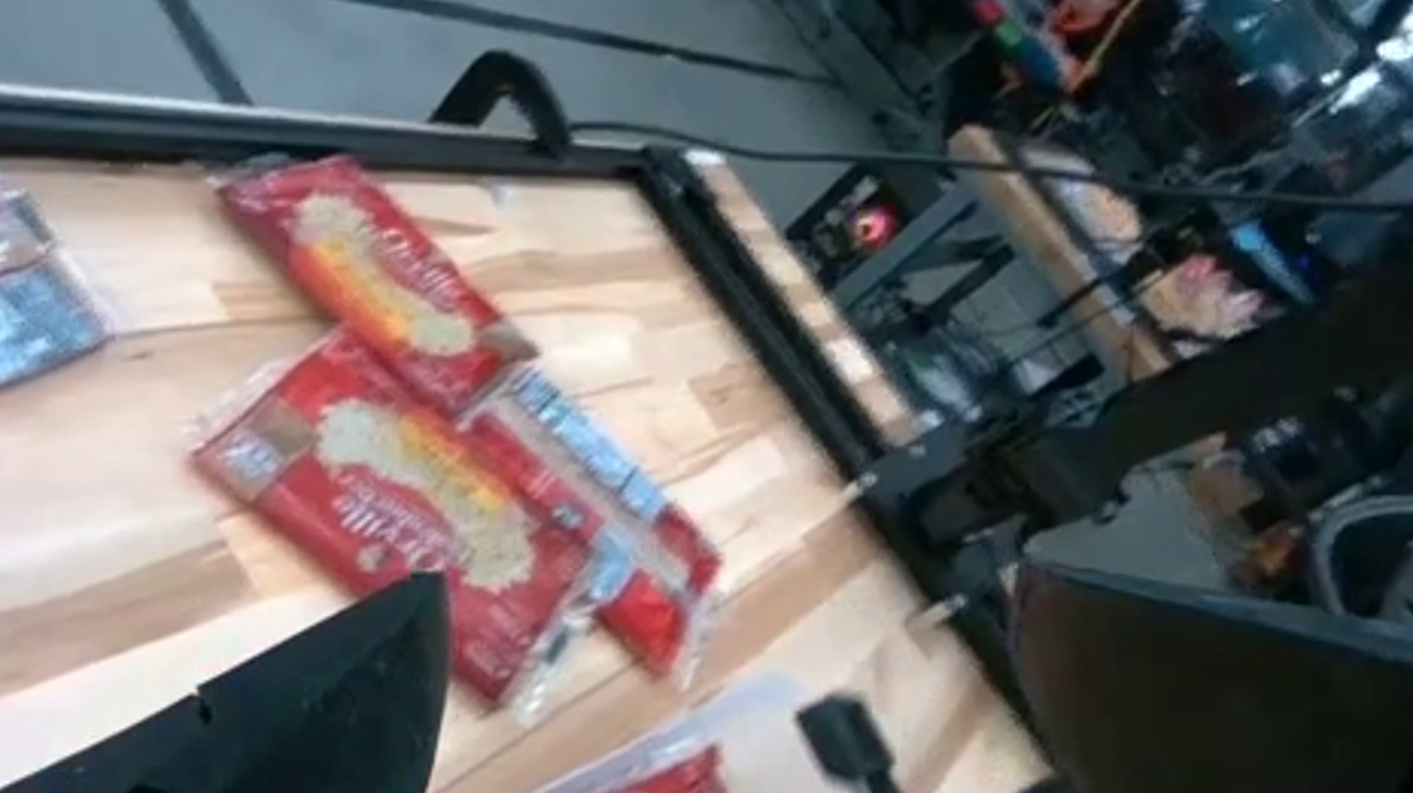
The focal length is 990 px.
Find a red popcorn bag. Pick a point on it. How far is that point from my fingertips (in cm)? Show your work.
Where the fingertips would meet: pixel (729, 617), depth ≈ 11.0 cm
Red popcorn bag: pixel (314, 211), depth ≈ 51.8 cm
Forward = object depth - fingertip depth = 51.8 - 11.0 = 40.8 cm
Right of the fingertips ≈ -18.1 cm
Down from the fingertips ≈ -14.3 cm
Distance = √(forward² + right² + down²) = √(40.8² + (-18.1)² + (-14.3)²) = 46.9 cm
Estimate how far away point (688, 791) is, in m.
0.476
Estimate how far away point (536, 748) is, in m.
0.443
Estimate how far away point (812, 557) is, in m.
0.685
